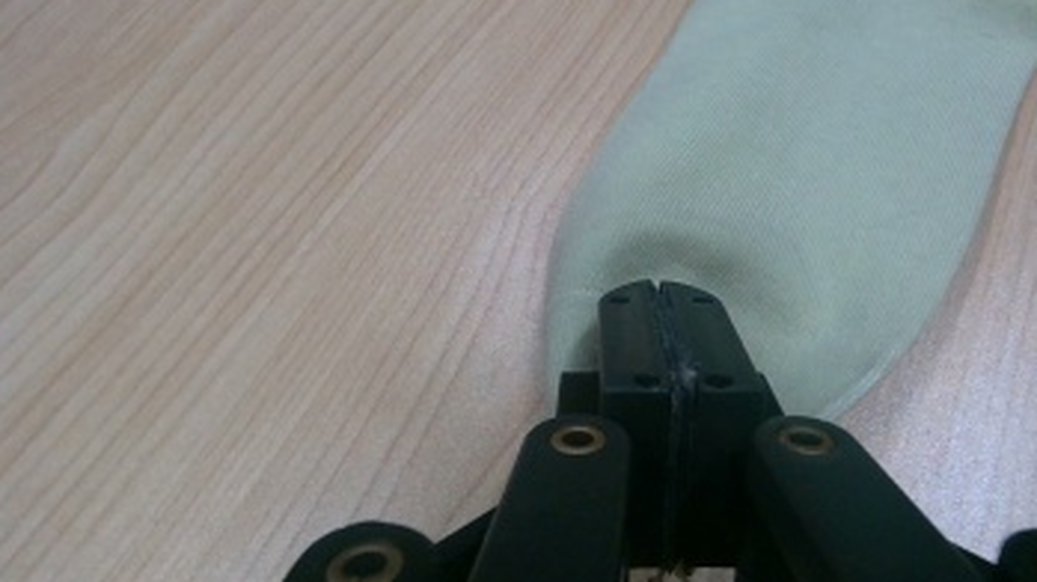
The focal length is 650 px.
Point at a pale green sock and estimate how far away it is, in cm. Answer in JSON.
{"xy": [785, 191], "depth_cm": 12.3}
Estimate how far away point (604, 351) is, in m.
0.09
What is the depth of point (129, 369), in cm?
12.4
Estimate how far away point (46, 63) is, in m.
0.17
